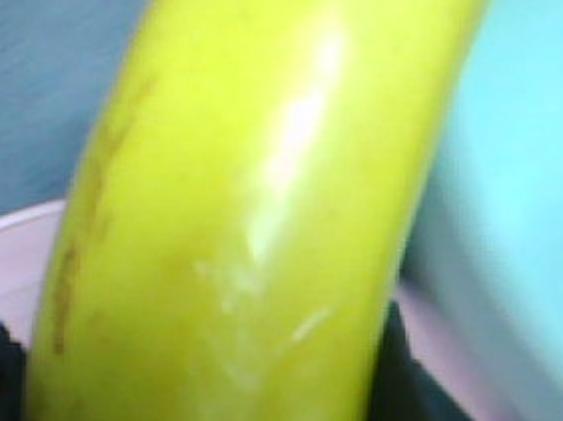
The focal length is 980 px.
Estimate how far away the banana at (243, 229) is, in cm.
10.3
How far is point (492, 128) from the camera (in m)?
0.302
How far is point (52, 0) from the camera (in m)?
0.320
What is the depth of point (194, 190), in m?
0.094
